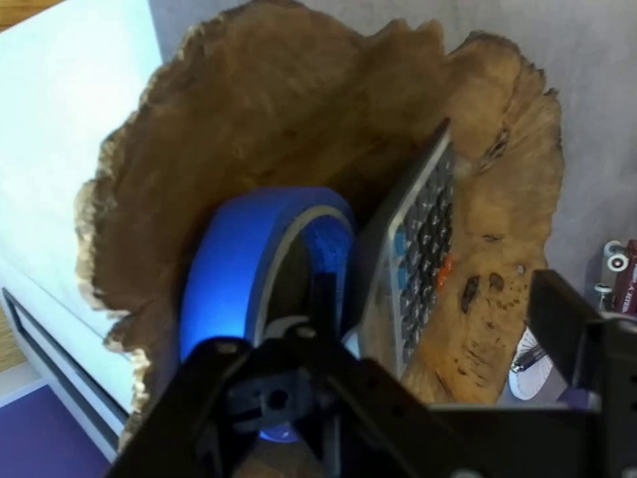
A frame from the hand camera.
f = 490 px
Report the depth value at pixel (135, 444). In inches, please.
3.5
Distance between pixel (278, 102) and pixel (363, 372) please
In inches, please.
4.6
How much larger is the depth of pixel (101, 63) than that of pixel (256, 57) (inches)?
2.1
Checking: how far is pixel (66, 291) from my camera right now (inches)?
16.9
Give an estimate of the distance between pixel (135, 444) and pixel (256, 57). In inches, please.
4.8
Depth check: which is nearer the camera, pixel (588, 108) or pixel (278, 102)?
pixel (278, 102)
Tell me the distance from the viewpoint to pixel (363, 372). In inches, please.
3.8
